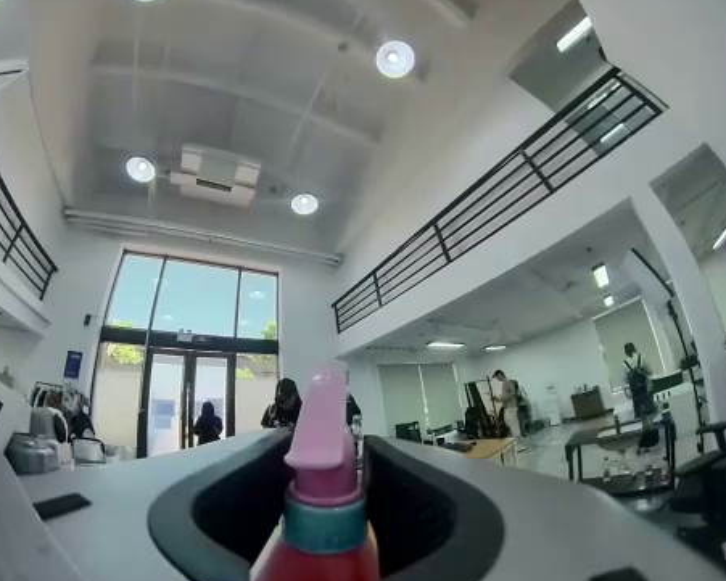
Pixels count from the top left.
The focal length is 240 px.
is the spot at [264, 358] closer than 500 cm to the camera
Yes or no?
Yes
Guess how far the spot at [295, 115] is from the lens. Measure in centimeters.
360 cm
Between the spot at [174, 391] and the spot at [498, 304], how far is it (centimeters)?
551 cm
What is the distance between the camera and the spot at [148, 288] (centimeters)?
352 cm
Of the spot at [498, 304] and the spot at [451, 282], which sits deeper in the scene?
The spot at [498, 304]
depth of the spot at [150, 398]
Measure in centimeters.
281 cm
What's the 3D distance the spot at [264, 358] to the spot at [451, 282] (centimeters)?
352 cm
